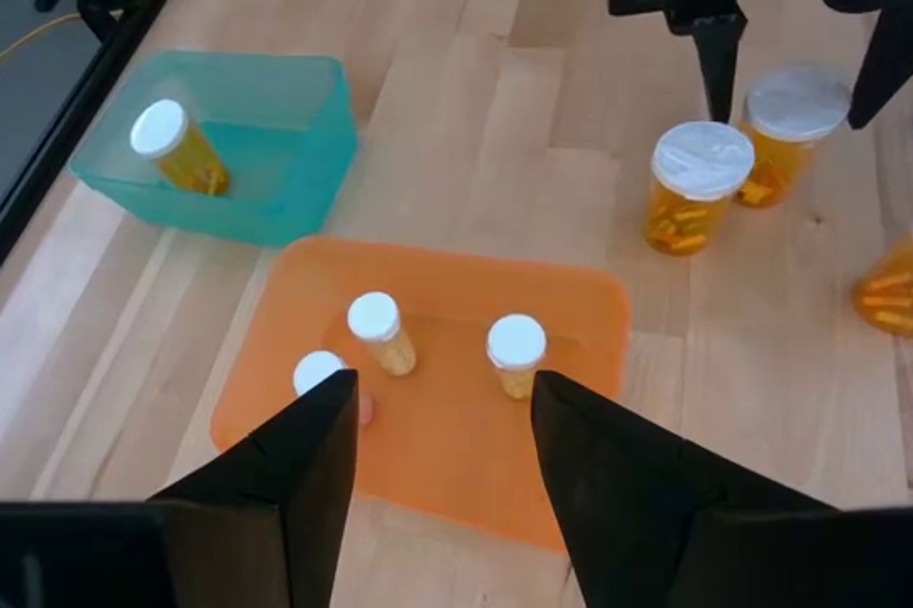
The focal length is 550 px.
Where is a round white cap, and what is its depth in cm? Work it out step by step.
Position in the image: (158, 129)
Edges: (138, 154), (178, 104)
Apparent span = √((178 - 138)² + (154 - 104)²) = 64 px
Actual span ≈ 4.5 cm
Depth = focal length × actual span / apparent span = 550 × 4.5 / 64 = 38.7 cm
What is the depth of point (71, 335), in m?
0.413
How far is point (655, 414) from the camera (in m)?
0.291
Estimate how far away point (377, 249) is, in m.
0.301
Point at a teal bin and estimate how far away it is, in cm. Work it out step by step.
Position in the image: (266, 102)
Edges: (82, 142), (354, 153)
Apparent span = √((354 - 82)² + (153 - 142)²) = 272 px
Actual span ≈ 20.0 cm
Depth = focal length × actual span / apparent span = 550 × 20.0 / 272 = 40.4 cm
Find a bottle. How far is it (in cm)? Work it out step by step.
Position in the image: (702, 157)
Edges: (652, 245), (723, 124)
Apparent span = √((723 - 652)² + (245 - 124)²) = 140 px
Actual span ≈ 7.5 cm
Depth = focal length × actual span / apparent span = 550 × 7.5 / 140 = 29.5 cm
